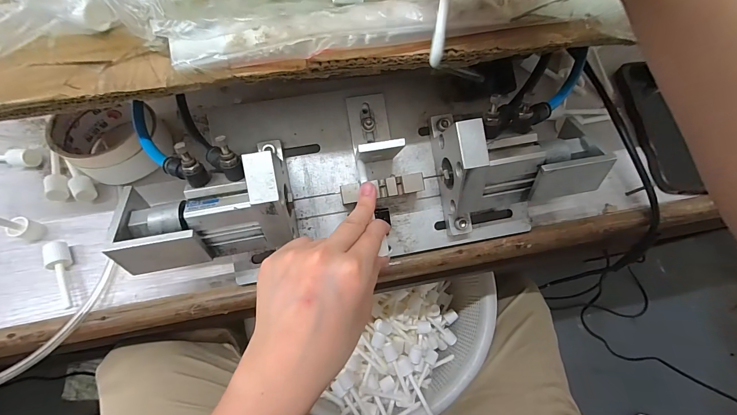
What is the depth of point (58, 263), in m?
0.292
